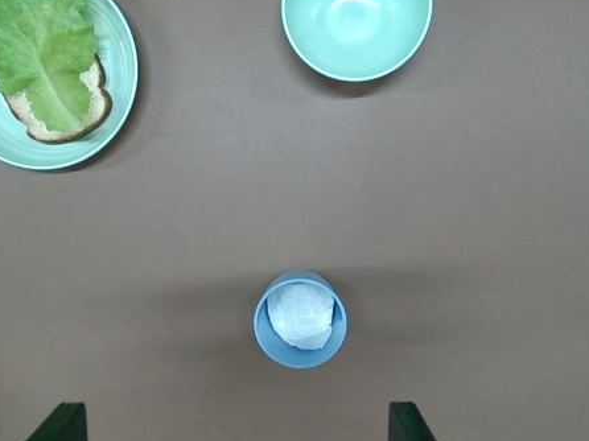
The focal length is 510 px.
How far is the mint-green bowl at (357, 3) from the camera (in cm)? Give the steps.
Actual size ~ 13.6 cm
Edge pixels: (281, 5), (432, 5)
Apparent size = 432 - 281 = 151 px
Distance = focal length * actual size / apparent size = 510 * 13.6 / 151 = 45.9 cm
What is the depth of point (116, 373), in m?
0.56
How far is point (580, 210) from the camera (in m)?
0.52
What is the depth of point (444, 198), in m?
0.53
